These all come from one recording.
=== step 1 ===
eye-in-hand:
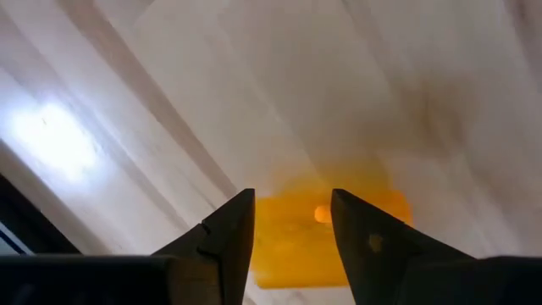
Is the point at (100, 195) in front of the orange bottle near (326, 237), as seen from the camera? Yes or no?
No
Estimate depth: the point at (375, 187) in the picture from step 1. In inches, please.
5.2 inches
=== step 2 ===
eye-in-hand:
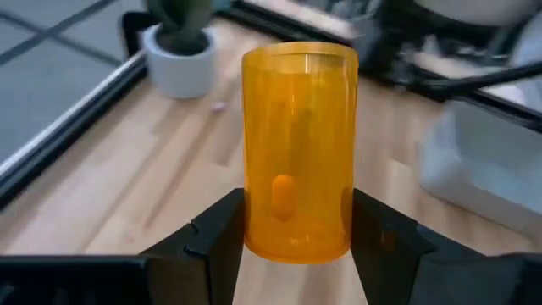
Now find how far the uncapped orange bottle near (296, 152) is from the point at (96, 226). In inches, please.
11.6 inches
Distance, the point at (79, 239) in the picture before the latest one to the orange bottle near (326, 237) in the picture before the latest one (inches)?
6.9 inches
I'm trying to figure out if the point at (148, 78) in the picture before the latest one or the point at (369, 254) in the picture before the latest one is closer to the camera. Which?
The point at (369, 254) in the picture before the latest one
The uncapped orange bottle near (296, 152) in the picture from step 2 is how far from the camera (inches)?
3.3 inches
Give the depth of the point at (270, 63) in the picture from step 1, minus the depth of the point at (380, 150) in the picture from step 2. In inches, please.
-12.8 inches
